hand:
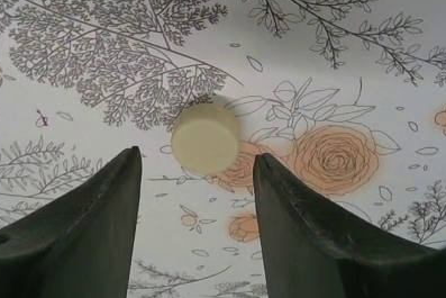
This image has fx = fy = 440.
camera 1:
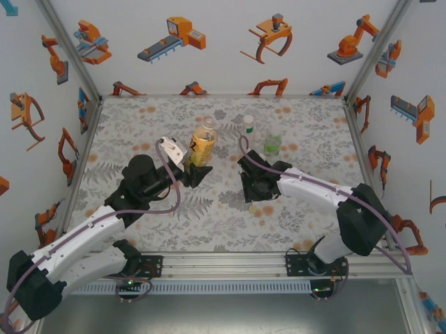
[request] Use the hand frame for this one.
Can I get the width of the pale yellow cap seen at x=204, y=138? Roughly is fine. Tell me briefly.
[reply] 3 cm, roughly.
